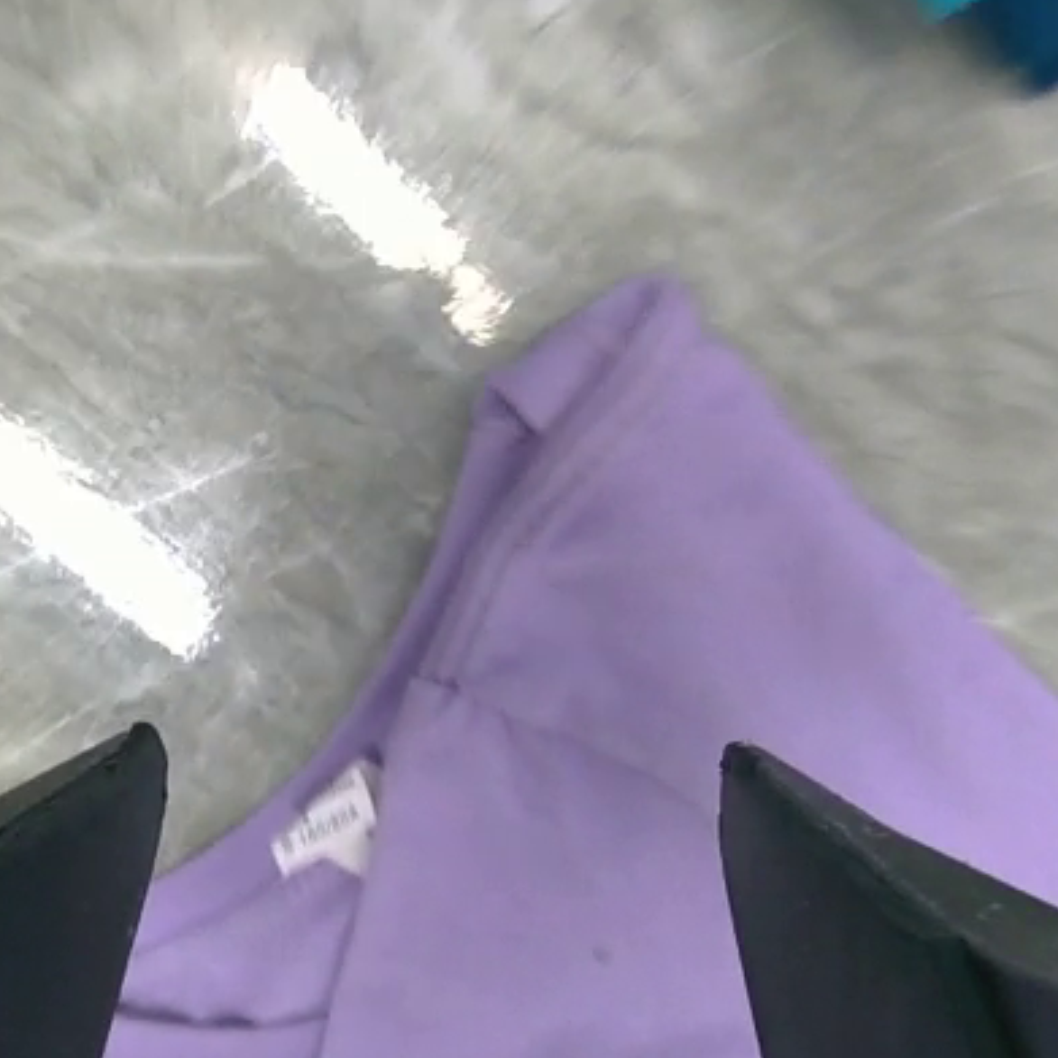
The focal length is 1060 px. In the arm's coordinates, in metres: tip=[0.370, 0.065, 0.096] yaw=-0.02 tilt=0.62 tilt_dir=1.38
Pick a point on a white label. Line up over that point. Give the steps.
White label: at (328, 826)
Where the gripper would land: (407, 607)
Offset right in the picture ≈ -0.019 m
Offset up in the picture ≈ -0.053 m
Picture right, in the arm's axes = (cos(yaw), sin(yaw)) = (cos(-0.02), sin(-0.02)) = (1.000, -0.020)
Picture up, in the arm's axes = (-sin(yaw), cos(yaw)) = (0.020, 1.000)
Move = offset right × picture right + offset up × picture up = -0.019 × (1.000, -0.020) + (-0.053) × (0.020, 1.000) = (-0.020, -0.053) m
Target = tip + move = (0.370, 0.065) + (-0.020, -0.053) = (0.350, 0.012) m
Distance to move = √((-0.020)² + (-0.053)²) = 0.057 m
Already lined up (within 0.02 m)? 0.057 ≥ 0.02, so no
